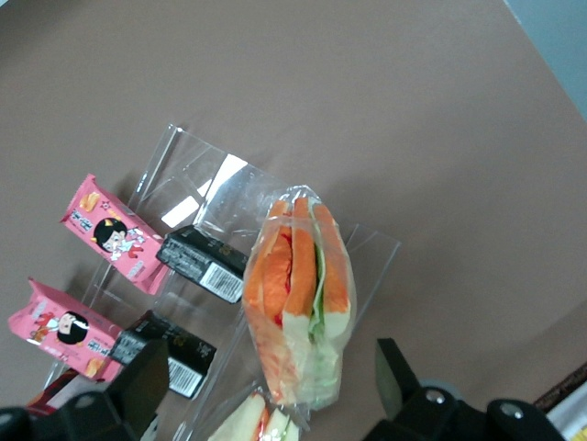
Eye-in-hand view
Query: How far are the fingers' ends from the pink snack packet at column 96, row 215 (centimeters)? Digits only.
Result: 26.7
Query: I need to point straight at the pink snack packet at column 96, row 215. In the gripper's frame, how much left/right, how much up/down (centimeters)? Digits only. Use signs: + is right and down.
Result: -18.5, -3.5
